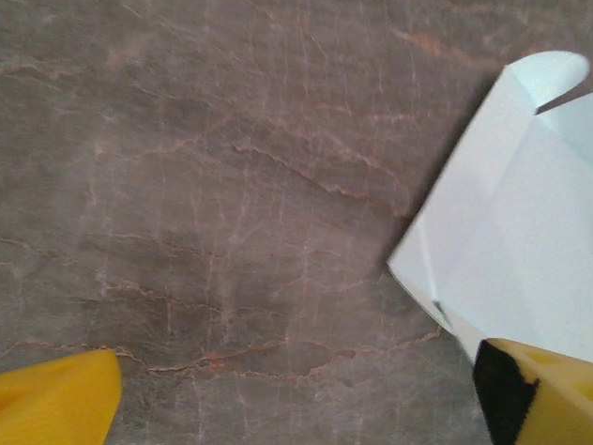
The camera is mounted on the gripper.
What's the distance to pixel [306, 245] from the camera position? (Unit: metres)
0.183
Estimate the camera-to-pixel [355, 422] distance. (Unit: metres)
0.184
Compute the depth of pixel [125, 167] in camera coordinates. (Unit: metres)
0.159
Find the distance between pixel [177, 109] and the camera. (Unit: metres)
0.168
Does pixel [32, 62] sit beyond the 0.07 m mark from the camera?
Yes.
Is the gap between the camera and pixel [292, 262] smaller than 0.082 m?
No.
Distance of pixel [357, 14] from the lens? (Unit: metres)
0.203
